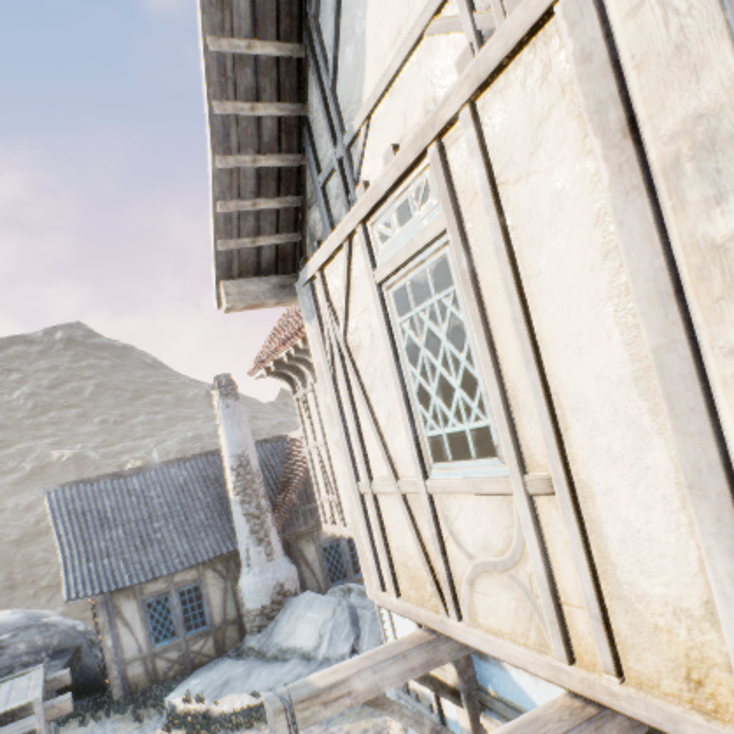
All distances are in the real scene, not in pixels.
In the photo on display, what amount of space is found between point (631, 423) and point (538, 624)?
4.42ft

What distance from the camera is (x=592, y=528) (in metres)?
2.45

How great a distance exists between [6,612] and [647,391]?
2017cm

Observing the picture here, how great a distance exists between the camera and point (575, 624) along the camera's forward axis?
2.64m

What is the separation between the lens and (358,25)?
400cm

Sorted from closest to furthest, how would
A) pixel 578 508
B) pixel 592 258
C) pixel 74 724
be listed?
pixel 592 258 < pixel 578 508 < pixel 74 724

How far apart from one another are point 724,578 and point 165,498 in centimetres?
1706

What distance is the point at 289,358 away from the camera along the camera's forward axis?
27.9ft

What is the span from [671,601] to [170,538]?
15.8 metres

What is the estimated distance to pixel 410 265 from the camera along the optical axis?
3477 mm

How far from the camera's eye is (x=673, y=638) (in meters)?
2.16

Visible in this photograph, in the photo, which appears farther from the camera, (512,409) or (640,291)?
(512,409)

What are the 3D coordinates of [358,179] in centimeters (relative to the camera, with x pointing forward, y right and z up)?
(434, -7, 141)

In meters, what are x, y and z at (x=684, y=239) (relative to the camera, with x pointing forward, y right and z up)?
(1.91, 1.06, 0.42)

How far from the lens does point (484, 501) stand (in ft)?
10.4

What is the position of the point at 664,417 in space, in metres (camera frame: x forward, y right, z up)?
(2.02, 1.08, -0.19)

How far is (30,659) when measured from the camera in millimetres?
14909

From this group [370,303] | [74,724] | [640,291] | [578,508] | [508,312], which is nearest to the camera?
[640,291]

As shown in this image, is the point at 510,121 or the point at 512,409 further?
the point at 512,409

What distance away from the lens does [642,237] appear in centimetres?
200

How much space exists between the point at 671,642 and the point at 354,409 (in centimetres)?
283

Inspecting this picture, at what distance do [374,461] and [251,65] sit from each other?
10.9ft

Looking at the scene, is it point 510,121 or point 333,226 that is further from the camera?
point 333,226
